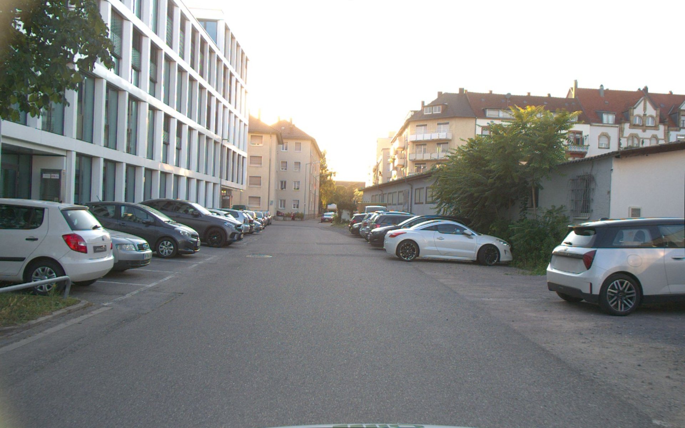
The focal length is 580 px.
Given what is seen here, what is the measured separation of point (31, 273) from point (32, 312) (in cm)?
234

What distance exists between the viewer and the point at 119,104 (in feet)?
94.1

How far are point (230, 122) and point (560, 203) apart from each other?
41755 mm

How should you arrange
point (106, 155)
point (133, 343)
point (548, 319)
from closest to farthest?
1. point (133, 343)
2. point (548, 319)
3. point (106, 155)

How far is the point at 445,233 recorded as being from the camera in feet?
61.2

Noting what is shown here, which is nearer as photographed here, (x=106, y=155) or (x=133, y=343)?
(x=133, y=343)

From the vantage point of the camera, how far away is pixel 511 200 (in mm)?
22054

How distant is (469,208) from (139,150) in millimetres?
18327

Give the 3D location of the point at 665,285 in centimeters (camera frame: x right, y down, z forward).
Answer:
(497, 112, 902)

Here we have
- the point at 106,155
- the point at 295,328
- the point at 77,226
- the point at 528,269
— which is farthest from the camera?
the point at 106,155

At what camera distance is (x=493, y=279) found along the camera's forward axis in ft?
44.2

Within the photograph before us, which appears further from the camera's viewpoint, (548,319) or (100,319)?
(548,319)

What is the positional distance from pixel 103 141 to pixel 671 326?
24.4m

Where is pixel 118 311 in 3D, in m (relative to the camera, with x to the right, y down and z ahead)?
(-3.35, 1.41, 8.41)

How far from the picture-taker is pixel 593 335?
7.37 metres

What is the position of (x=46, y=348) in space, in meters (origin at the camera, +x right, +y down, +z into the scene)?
(-3.25, 1.42, 6.20)

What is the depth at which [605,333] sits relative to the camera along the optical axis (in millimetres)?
7532

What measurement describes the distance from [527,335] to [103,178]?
76.9 feet

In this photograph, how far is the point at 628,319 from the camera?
8390 mm

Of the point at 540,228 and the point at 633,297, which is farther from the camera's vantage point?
the point at 540,228

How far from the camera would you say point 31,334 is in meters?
6.70

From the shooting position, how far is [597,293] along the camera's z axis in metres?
8.97

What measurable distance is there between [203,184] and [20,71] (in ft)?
127
